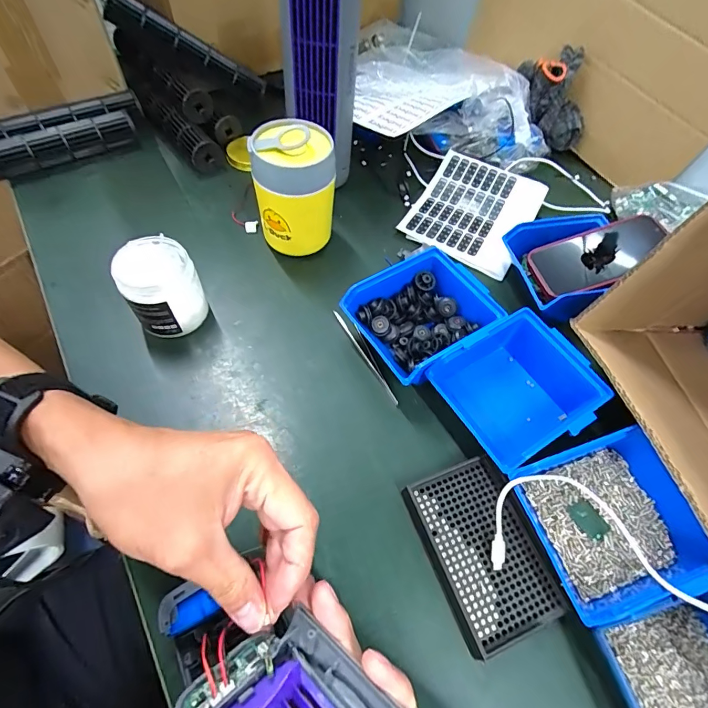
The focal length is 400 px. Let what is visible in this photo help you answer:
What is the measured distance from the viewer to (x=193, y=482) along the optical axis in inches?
8.21

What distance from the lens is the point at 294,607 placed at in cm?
23.6

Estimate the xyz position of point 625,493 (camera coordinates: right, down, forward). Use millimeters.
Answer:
(244, 125, 362)

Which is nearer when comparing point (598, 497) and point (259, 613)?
point (259, 613)

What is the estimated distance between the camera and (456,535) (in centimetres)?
34.6

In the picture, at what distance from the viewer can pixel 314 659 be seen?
21.7 centimetres

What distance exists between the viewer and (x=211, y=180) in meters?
0.599

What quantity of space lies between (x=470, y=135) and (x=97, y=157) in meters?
0.558

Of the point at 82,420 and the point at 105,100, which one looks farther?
the point at 105,100

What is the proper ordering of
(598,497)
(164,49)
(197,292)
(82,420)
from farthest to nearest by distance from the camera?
(164,49) > (197,292) > (598,497) > (82,420)

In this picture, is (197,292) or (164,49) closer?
(197,292)

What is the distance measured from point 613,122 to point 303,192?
59.4cm

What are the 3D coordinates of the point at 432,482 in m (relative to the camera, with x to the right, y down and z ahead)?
(0.071, 0.117, 0.367)

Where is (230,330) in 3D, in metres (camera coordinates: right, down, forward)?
(-0.145, -0.028, 0.473)

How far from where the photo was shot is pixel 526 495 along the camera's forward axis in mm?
360

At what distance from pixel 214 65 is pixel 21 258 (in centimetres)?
50.6

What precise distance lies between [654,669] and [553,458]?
16.9 cm

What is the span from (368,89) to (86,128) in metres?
0.417

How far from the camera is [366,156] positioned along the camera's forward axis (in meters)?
0.669

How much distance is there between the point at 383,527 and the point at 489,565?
9.3 cm

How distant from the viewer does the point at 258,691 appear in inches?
8.17

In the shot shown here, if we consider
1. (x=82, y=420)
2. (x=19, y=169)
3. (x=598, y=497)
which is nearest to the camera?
(x=82, y=420)

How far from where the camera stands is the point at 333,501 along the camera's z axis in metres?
0.366
